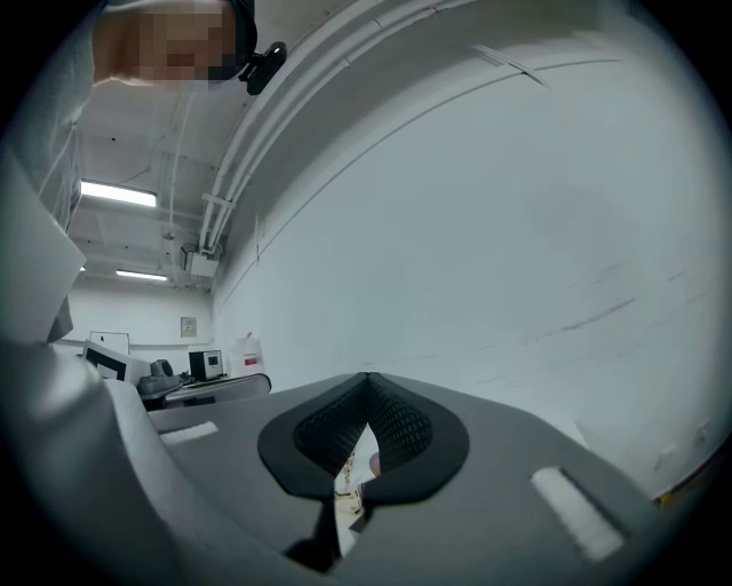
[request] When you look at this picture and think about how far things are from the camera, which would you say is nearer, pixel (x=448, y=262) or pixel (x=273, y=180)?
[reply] Pixel (x=448, y=262) is in front.
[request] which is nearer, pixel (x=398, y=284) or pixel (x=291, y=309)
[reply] Looks like pixel (x=398, y=284).
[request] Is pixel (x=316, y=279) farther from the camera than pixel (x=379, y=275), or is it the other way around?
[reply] pixel (x=316, y=279)
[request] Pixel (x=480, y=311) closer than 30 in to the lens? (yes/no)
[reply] Yes.
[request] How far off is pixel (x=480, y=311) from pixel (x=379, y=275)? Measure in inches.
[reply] Estimated: 15.9 in.
